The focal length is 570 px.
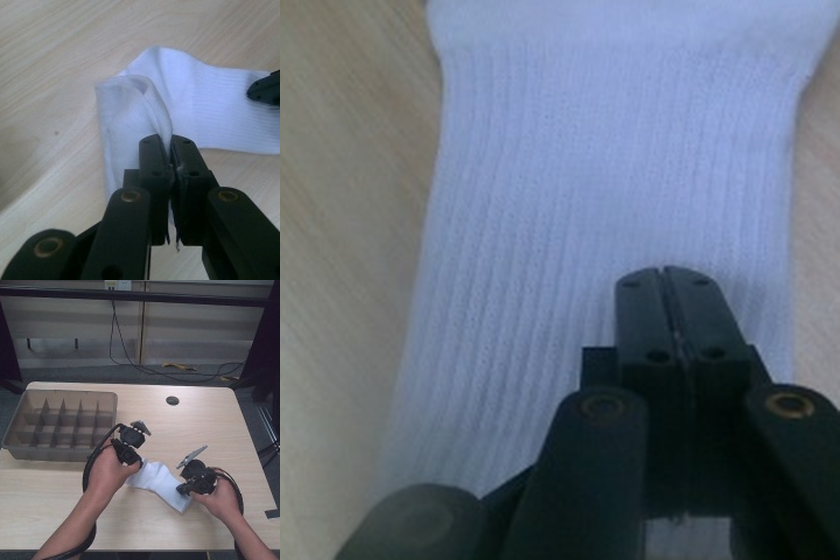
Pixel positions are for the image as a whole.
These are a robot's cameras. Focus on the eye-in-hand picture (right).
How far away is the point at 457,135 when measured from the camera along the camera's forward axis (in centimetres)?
12.7

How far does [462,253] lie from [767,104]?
0.068 meters

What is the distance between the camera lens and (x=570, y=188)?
4.31 inches

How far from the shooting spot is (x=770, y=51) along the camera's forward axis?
11.5 centimetres

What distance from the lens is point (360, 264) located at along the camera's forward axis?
0.130 metres

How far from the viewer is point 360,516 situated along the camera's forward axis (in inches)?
4.84

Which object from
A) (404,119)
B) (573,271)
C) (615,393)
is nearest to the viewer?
(615,393)

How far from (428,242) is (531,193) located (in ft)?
0.092

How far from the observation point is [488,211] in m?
0.114

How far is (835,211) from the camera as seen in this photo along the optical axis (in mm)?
114

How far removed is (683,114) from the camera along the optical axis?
0.108 metres

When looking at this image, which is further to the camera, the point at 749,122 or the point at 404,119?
the point at 404,119

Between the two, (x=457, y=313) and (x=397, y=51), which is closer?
(x=457, y=313)

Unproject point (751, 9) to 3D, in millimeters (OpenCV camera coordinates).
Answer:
(40, -57, 116)

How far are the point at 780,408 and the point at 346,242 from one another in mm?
103

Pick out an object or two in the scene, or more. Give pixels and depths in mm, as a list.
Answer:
- sock (620, 164): 108 mm

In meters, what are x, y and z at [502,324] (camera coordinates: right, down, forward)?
(-0.011, 0.008, 0.109)

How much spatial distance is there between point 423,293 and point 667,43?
72 mm
